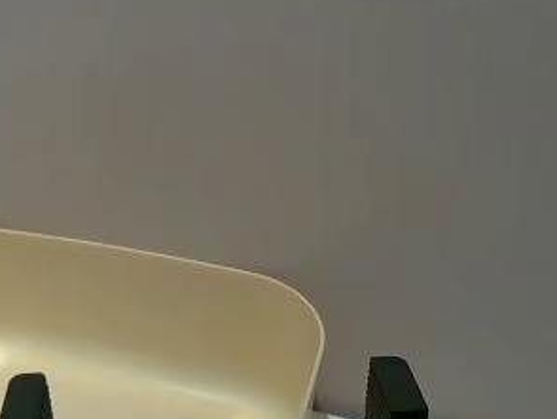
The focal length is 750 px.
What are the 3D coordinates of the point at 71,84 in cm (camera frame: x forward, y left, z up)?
(36.8, 10.5, 6.3)

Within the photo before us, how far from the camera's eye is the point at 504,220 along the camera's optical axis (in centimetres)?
35.3

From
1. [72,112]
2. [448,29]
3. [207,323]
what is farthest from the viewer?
[207,323]

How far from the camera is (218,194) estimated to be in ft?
1.244

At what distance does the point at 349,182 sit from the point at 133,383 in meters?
0.171

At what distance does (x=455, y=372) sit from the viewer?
39.8 cm

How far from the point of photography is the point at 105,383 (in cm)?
41.9

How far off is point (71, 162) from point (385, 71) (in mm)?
170

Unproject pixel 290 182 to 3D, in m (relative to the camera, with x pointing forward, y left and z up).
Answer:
(0.367, -0.005, 0.013)

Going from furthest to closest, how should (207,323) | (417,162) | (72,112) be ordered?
(207,323) > (72,112) > (417,162)

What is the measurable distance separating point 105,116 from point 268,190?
9.0 centimetres

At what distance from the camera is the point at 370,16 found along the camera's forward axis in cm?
32.2

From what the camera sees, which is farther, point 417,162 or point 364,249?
point 364,249

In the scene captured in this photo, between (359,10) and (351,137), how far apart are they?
5.8 centimetres

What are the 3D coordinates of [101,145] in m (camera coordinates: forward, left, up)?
(0.380, 0.092, 0.033)

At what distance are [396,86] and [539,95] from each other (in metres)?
0.058

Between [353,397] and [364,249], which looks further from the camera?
[353,397]

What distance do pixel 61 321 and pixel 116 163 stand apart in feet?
0.348

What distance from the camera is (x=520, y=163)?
1.113 ft

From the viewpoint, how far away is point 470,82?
32.7 centimetres

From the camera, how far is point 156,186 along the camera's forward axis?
1.263ft

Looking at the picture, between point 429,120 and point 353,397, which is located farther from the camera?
point 353,397

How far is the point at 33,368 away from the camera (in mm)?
425
